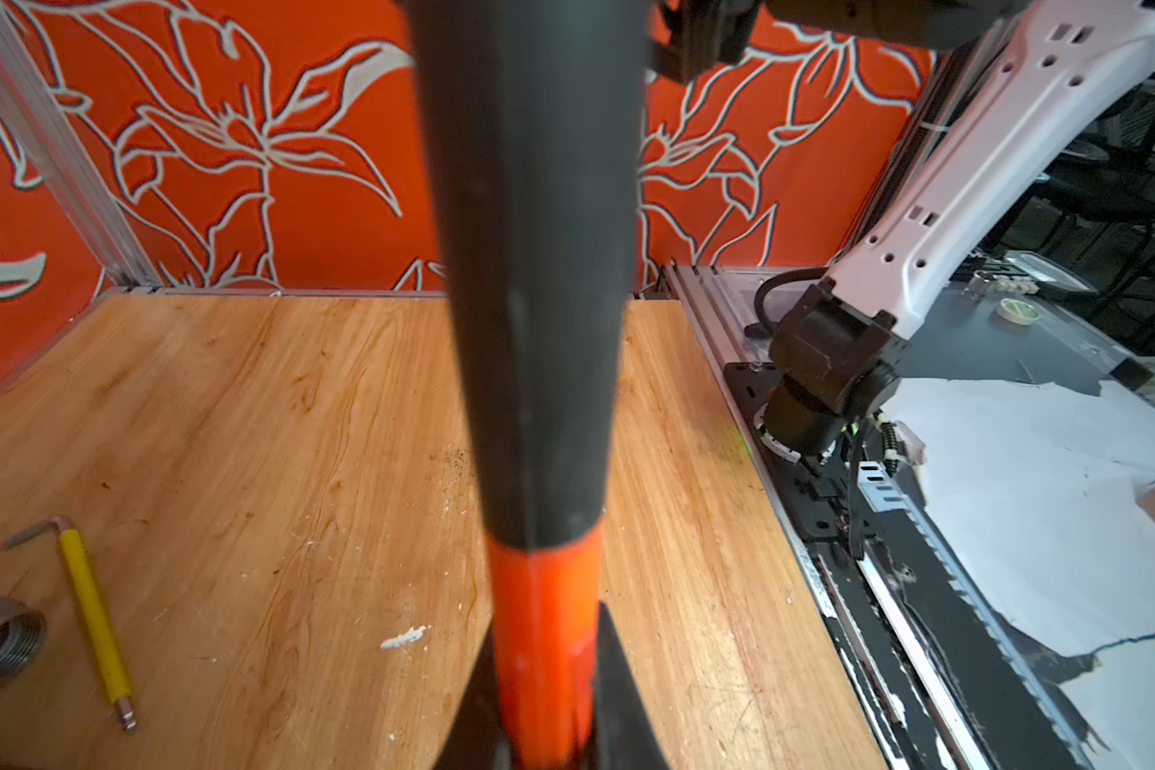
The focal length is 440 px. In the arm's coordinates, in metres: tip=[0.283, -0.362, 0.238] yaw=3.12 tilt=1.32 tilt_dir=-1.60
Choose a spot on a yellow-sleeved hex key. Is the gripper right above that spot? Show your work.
Yellow-sleeved hex key: pixel (93, 621)
Spot straight below the gripper: below the picture
Gap right in the picture ≈ -0.294 m
Gap up in the picture ≈ 0.077 m
Picture right, in the arm's axes = (cos(yaw), sin(yaw)) = (cos(3.12), sin(3.12)) = (-1.000, 0.022)
Picture up, in the arm's axes = (-sin(yaw), cos(yaw)) = (-0.022, -1.000)
Move = gap right × picture right + gap up × picture up = -0.294 × (-1.000, 0.022) + 0.077 × (-0.022, -1.000) = (0.292, -0.083) m
New position = tip + move = (0.283, -0.362) + (0.292, -0.083) = (0.575, -0.445) m
Length of the move = √(0.292² + (-0.083)²) = 0.304 m
Lined up (within 0.02 m)? 0.304 ≥ 0.02, so no
